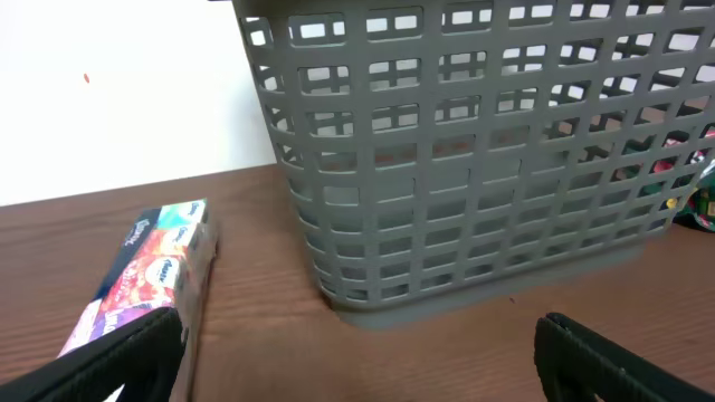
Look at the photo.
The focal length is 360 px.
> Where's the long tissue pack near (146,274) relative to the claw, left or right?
Left
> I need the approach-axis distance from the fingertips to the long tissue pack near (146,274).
Roughly 6.5 in
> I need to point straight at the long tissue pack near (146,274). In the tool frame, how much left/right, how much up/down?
Left 6.8 in and down 4.3 in
